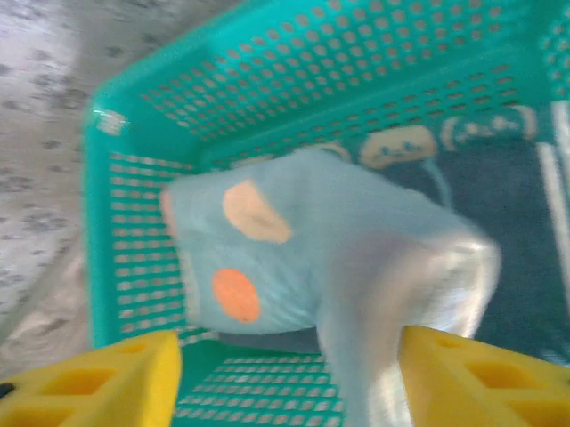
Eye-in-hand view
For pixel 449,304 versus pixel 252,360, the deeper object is pixel 252,360.
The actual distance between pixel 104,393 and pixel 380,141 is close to 0.226 metres.
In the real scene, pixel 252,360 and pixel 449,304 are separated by 0.192 metres, point to point.
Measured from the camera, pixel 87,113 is 0.272 metres away.
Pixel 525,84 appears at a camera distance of 0.218 metres.
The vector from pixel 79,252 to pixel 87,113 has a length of 0.233 metres.
